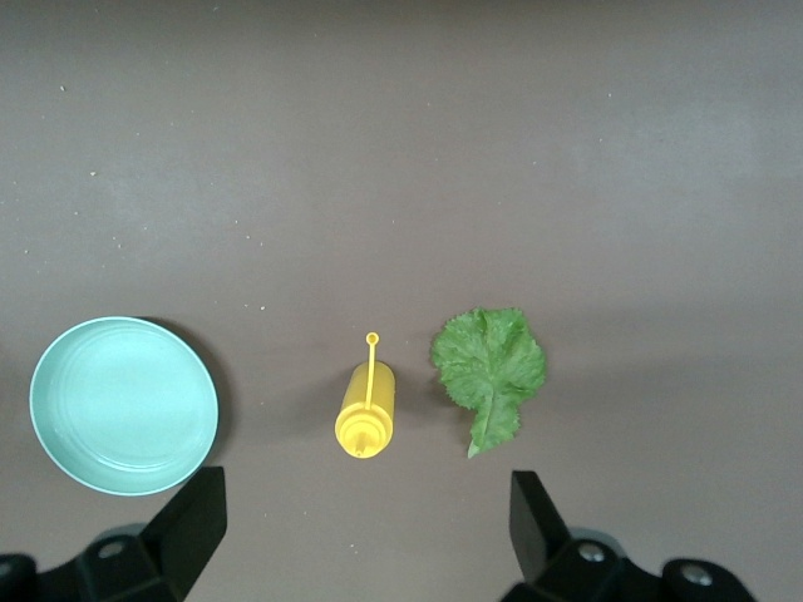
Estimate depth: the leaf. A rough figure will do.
Approximately 526 millimetres
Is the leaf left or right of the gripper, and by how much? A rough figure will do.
106 millimetres to the right
